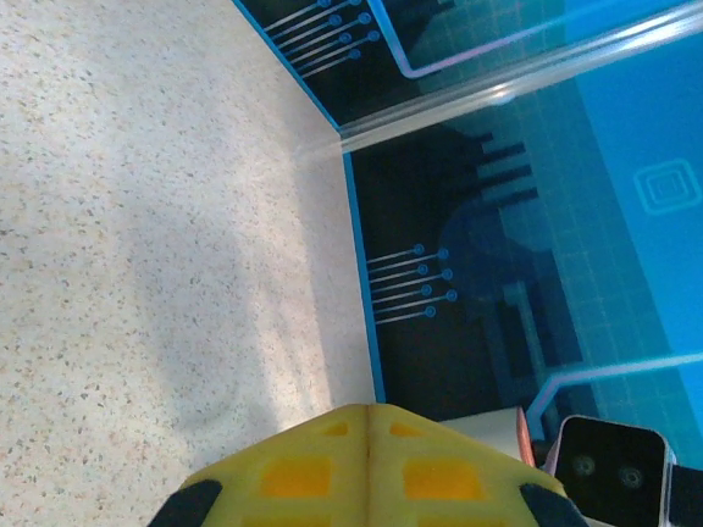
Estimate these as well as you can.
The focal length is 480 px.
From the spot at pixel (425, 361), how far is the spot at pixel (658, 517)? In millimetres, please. about 578mm
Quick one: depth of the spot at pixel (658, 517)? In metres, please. about 0.183m
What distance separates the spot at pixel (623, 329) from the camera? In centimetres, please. about 66.0cm
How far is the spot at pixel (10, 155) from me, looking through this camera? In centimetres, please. about 26.4cm
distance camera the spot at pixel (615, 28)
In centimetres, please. about 74.8cm
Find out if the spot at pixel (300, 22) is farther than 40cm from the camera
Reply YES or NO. YES
